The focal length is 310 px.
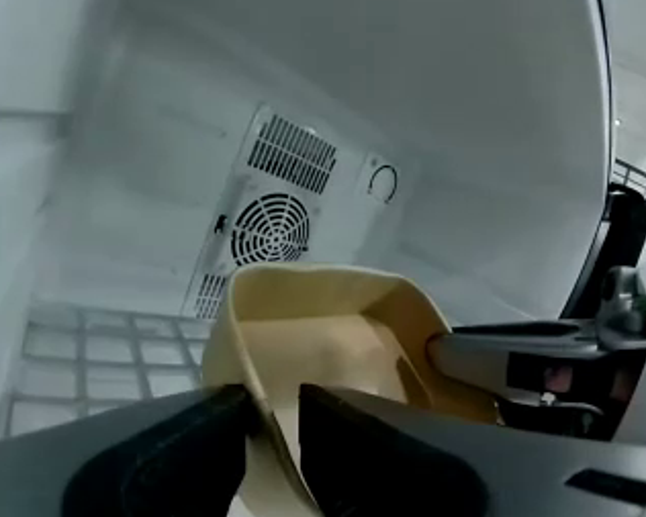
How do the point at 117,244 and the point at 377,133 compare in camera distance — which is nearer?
the point at 117,244

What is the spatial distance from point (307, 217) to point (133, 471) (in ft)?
0.841

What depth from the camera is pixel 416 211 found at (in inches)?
14.49

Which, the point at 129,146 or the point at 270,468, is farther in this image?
the point at 129,146

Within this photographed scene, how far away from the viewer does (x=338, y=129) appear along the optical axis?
27.8 centimetres

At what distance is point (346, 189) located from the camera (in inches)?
12.45

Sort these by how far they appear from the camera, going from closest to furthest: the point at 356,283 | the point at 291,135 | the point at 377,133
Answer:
the point at 356,283
the point at 291,135
the point at 377,133

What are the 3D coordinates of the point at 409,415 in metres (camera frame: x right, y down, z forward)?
(0.024, 0.042, 0.079)

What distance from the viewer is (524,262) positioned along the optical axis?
0.284 meters

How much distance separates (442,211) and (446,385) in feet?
0.718

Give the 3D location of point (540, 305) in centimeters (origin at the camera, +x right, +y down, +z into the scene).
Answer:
(20.8, 4.7, 27.0)

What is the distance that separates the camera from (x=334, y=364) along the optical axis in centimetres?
16.3

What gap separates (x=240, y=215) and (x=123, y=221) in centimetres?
9.3

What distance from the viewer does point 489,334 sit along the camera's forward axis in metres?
0.186

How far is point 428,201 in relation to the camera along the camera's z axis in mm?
359

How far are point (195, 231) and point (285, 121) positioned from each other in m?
0.120

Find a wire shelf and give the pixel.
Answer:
[95,350]

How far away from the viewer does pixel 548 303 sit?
10.45 inches
